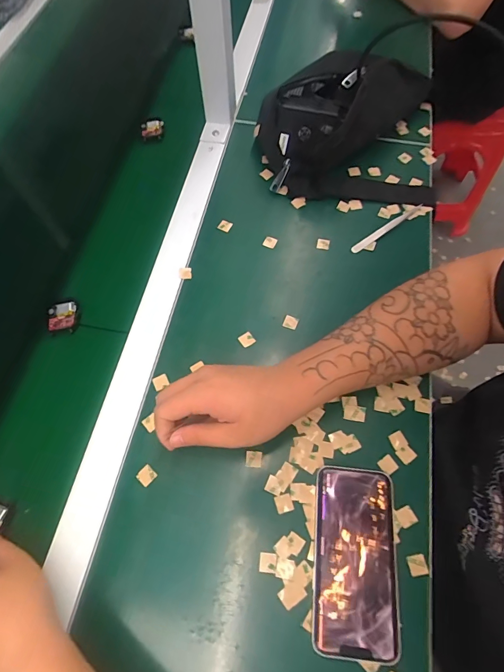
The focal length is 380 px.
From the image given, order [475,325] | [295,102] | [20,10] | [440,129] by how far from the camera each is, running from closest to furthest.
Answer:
[475,325]
[295,102]
[20,10]
[440,129]

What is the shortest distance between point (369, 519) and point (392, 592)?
58mm

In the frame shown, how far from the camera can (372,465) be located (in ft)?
1.234

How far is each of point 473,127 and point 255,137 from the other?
2.930 ft

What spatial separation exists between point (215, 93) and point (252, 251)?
0.254 meters

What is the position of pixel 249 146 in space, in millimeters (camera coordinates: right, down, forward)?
(-4, -283, 565)

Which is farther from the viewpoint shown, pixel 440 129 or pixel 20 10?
pixel 440 129

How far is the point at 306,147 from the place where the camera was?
0.498m

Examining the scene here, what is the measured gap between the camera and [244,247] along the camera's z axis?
49.3cm

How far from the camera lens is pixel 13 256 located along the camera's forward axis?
2.999 ft

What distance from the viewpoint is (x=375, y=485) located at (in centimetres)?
36.2

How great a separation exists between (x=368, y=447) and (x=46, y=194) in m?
0.850

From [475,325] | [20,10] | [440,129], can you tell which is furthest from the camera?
[440,129]

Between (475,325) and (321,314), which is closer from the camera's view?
(475,325)

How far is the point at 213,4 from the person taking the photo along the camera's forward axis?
1.478 ft

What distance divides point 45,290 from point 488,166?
139.3cm

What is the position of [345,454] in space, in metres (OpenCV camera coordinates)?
(0.094, 0.119, 0.381)

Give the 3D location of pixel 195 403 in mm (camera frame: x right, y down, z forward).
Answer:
(-47, 56, 314)

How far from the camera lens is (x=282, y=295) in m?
0.495

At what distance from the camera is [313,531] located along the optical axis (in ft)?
1.149

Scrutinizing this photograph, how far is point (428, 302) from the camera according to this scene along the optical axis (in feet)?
1.199

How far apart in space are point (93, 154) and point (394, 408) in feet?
2.467
